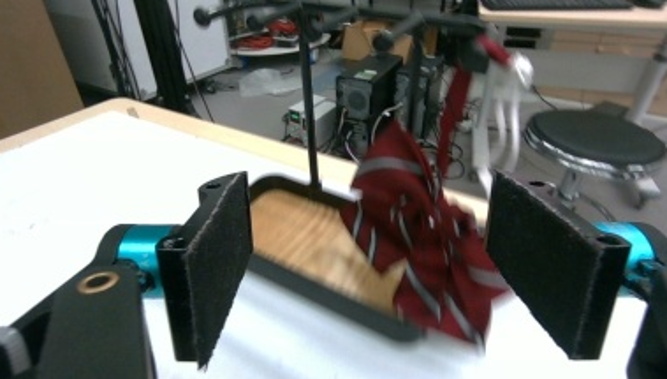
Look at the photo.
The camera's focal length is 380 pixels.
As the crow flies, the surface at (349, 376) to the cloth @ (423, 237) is 10.0 cm.
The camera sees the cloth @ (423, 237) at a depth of 25.5 cm.
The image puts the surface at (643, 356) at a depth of 6.6 cm.
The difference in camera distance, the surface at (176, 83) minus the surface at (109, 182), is 94.4 cm.
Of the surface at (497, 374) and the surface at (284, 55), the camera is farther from the surface at (284, 55).
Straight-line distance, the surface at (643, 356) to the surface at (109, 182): 47.2 cm.
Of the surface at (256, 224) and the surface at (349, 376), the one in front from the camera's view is the surface at (349, 376).
